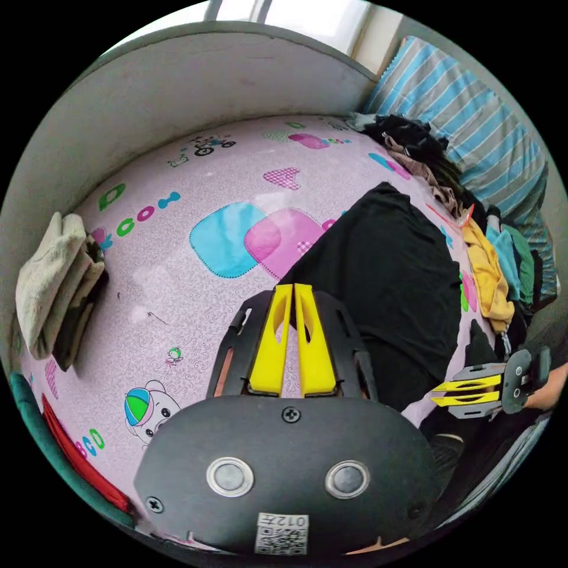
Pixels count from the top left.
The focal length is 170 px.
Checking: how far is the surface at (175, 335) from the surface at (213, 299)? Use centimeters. 6.5 cm
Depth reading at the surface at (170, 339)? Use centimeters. 16.3 cm
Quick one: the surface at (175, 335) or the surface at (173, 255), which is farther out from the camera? The surface at (173, 255)
